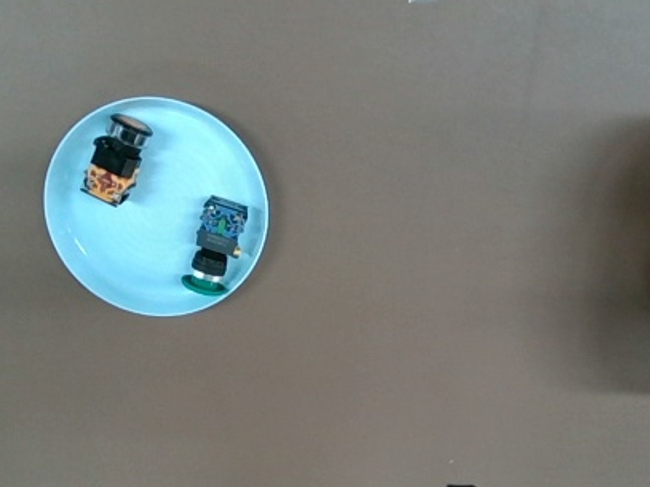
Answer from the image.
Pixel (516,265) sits 0.550 m from the camera.
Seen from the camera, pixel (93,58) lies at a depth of 0.491 m.
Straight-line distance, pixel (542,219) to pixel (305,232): 0.204 m.
